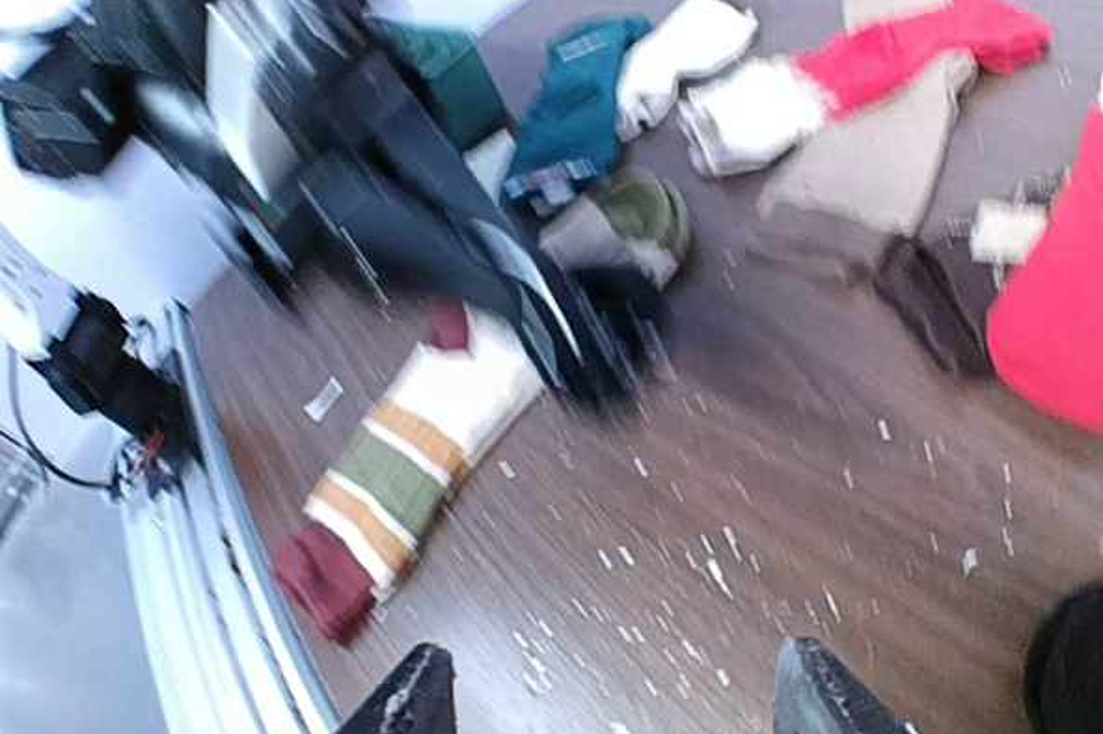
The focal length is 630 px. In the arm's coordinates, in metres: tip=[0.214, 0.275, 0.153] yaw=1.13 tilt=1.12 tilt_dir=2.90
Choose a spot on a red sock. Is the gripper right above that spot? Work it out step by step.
Red sock: at (1087, 323)
Going straight down, the gripper lands at: (767, 714)
Error right in the image ≈ 0.163 m
Error up in the image ≈ 0.119 m
Image right, in the arm's axes = (cos(yaw), sin(yaw)) = (cos(1.13), sin(1.13)) = (0.427, 0.904)
Image up, in the arm's axes = (-sin(yaw), cos(yaw)) = (-0.904, 0.427)
Move = error right × image right + error up × image up = 0.163 × (0.427, 0.904) + 0.119 × (-0.904, 0.427) = (-0.038, 0.198) m
Target = tip + move = (0.214, 0.275) + (-0.038, 0.198) = (0.176, 0.473) m
Length of the move = √((-0.038)² + 0.198²) = 0.202 m
Lined up (within 0.02 m)? 0.202 ≥ 0.02, so no
